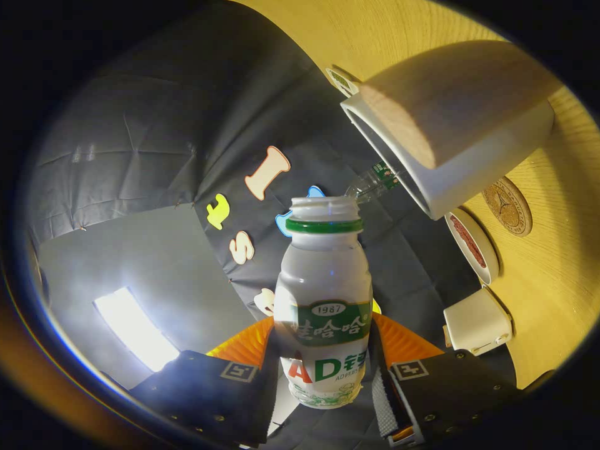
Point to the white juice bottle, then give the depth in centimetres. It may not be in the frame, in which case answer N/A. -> (323, 281), 8.8 cm
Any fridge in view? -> no
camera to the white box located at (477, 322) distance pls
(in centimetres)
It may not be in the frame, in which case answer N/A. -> It's roughly 26.6 cm from the lens.
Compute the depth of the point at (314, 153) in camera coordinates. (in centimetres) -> Roughly 82.6 cm.
